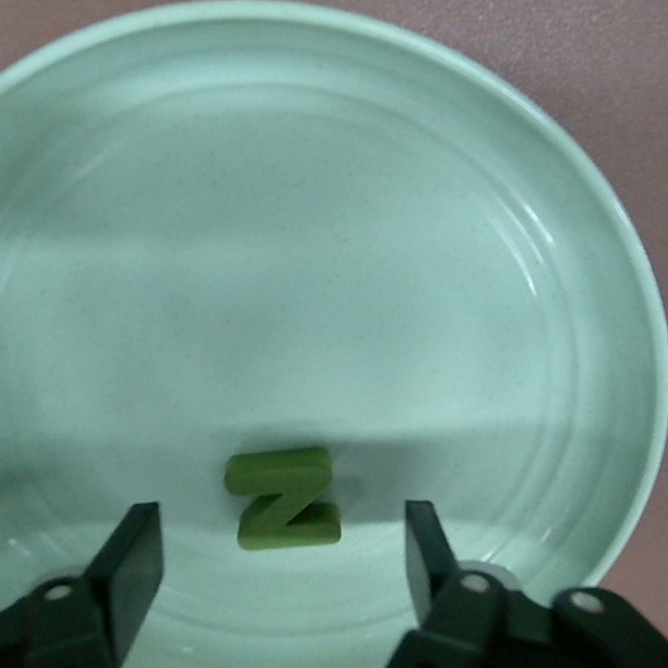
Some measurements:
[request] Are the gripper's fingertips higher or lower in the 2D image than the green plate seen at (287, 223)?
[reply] Lower.
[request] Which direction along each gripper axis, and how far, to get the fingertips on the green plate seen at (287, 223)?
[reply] Right by 0.3 centimeters, then up by 8.5 centimeters, then back by 1.0 centimeters.
